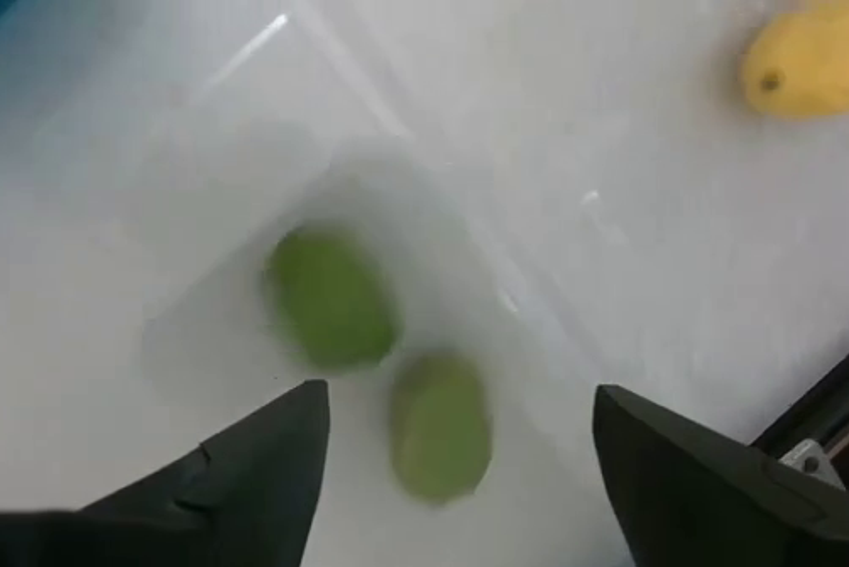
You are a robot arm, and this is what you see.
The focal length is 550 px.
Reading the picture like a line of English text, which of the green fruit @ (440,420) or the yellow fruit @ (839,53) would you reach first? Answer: The green fruit
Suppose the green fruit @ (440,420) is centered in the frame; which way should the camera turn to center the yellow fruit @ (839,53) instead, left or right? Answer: Right
